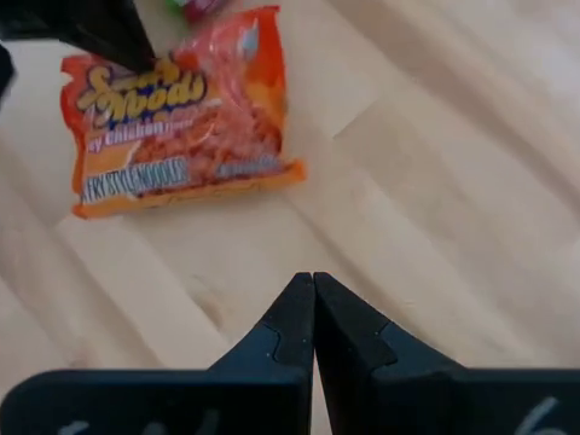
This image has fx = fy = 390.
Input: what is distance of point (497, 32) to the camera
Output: Roughly 26.6 cm.
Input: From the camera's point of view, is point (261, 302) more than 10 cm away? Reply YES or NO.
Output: YES
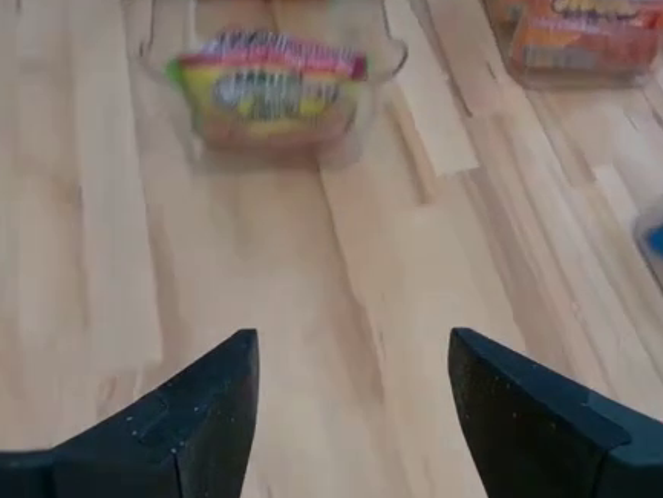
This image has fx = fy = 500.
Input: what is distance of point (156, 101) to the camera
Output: Roughly 41.6 cm.
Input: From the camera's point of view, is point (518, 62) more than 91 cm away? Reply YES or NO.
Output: NO
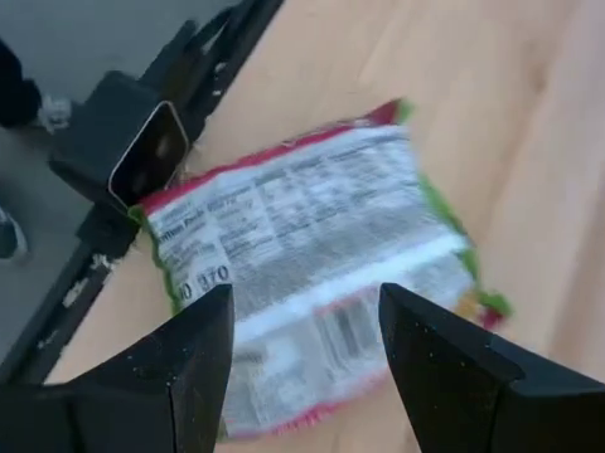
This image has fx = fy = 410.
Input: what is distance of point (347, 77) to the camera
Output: Roughly 22.0 cm.
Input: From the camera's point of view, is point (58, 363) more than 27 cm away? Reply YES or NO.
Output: NO
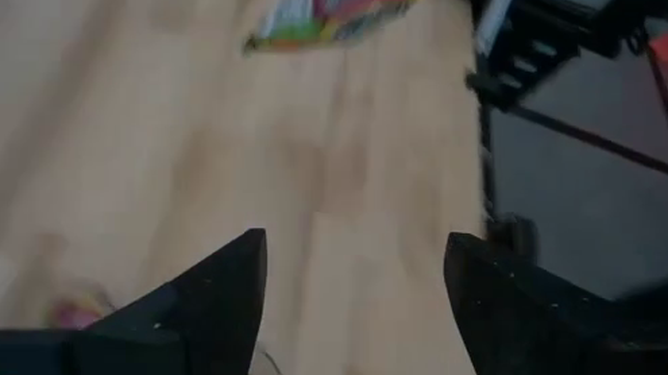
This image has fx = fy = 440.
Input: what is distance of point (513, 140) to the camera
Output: Roughly 196.3 cm.
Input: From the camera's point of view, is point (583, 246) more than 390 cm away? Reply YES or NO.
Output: NO
